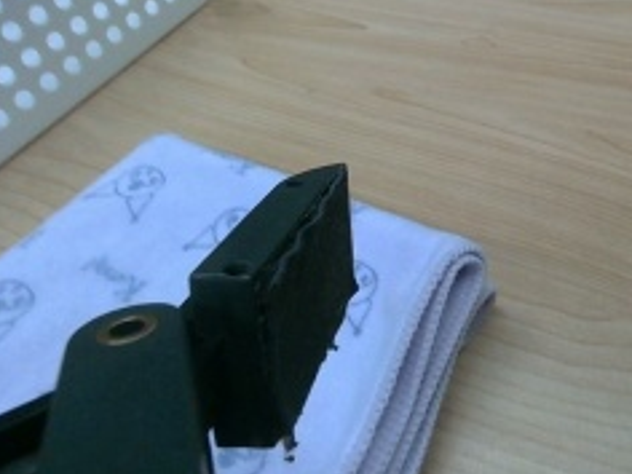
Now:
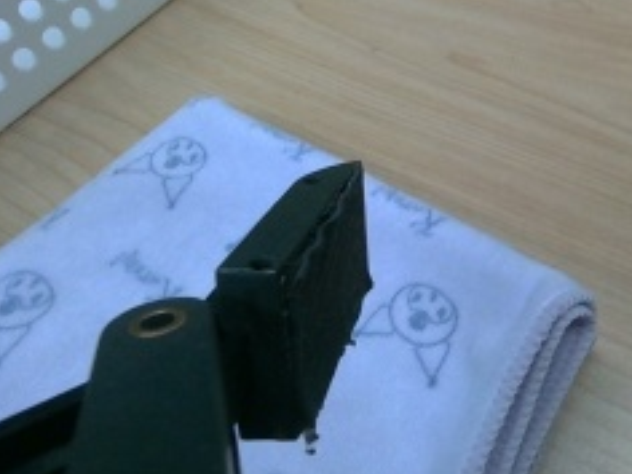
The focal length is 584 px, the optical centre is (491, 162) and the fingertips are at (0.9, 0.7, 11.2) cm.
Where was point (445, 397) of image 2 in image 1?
[367, 341]
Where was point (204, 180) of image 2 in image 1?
[163, 197]
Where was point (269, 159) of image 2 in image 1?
[219, 176]
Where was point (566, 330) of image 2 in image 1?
[461, 277]
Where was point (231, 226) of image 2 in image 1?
[187, 231]
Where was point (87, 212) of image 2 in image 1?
[61, 230]
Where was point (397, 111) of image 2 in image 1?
[331, 137]
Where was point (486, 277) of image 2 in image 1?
[399, 245]
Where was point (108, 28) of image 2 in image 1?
[72, 92]
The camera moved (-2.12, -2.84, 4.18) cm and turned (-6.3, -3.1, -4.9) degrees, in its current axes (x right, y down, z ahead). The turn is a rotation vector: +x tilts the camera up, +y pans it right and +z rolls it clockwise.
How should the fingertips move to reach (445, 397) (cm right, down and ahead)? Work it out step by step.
Match in image 1: (367, 341)
Lens distortion: small
Without the rotation = (367, 341) rotated by (6.3, 3.1, 4.9) degrees = (391, 262)
Parallax in y = 262 - 397 = -135 px
Pixels from centre = 262 - 162 = 100 px
Depth = (focal length · move down - pixels from centre · move ahead) / parallax = (584 · (-2.84) - 100 · 4.18) / (-135) = (-1658.56 - 418) / (-135) = -2076.56 / (-135) = 15.4 cm
Right of the camera = (x - centre x) · depth / focal length = (445 - 491) · 15.4 / 584 = -1.2 cm
Down from the camera = (y - centre y) · depth / focal length = (397 - 162) · 15.4 / 584 = 6.2 cm
From the fingertips = (right, down, depth) - fingertips = (-1.2, 6.2, 15.4) - (0.9, 0.7, 11.2) = (-2.1, 5.5, 4.2) cm
Between the fingers? no
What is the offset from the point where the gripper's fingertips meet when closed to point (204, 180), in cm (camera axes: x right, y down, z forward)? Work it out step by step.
Match in image 1: (163, 197)
Lens distortion: small
Without the rotation = (163, 197) rotated by (6.3, 3.1, 4.9) degrees = (204, 107)
Parallax in y = 107 - 180 = -73 px
Pixels from centre = 107 - 162 = -55 px
Depth = (focal length · move down - pixels from centre · move ahead) / parallax = (584 · (-2.84) - (-55) · 4.18) / (-73) = (-1658.56 - (-229.9)) / (-73) = -1428.66 / (-73) = 19.6 cm
Right of the camera = (x - centre x) · depth / focal length = (204 - 491) · 19.6 / 584 = -9.6 cm
Down from the camera = (y - centre y) · depth / focal length = (180 - 162) · 19.6 / 584 = 0.6 cm
From the fingertips = (right, down, depth) - fingertips = (-9.6, 0.6, 19.6) - (0.9, 0.7, 11.2) = (-10.5, -0.1, 8.4) cm
Between the fingers? no
